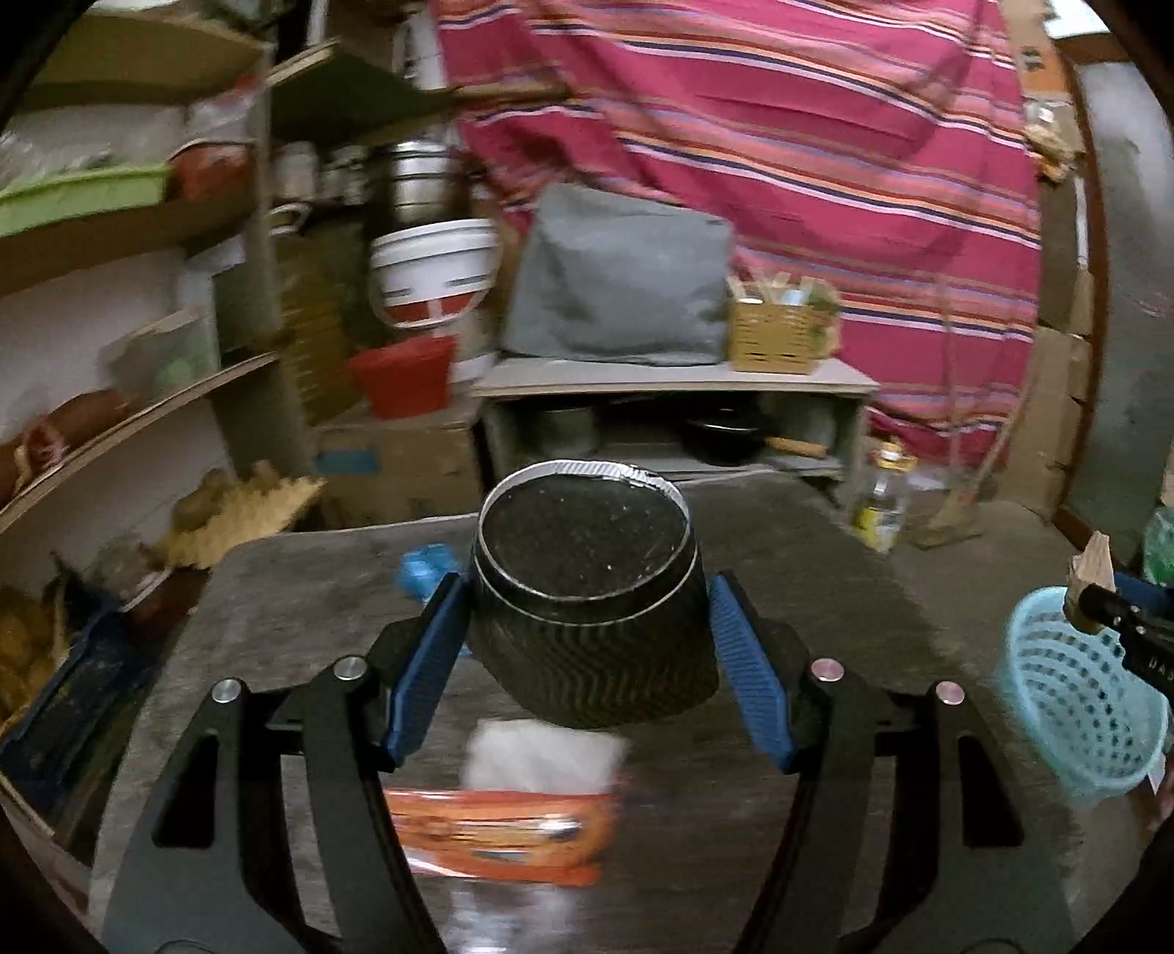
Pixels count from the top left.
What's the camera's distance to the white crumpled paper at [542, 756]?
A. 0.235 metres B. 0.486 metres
A
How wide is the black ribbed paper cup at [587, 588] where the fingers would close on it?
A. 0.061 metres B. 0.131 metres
A
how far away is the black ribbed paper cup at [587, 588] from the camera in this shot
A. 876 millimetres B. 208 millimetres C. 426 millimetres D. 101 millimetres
D
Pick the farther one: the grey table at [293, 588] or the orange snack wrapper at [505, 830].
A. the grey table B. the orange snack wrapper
A
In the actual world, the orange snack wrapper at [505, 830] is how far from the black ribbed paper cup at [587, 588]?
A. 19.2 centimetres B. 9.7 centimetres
A
